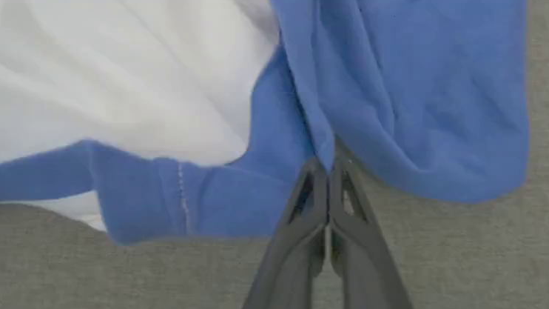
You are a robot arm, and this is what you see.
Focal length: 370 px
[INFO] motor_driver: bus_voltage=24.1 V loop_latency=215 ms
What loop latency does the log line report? 215 ms
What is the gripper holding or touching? A fold of blue fabric
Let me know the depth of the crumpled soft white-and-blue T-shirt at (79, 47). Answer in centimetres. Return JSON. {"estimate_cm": 21}
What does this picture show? A dark gripper reaches in from the bottom edge to a piece of white and blue fabric lying on a grey-brown surface.
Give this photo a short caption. Gripper at work on soft fabric
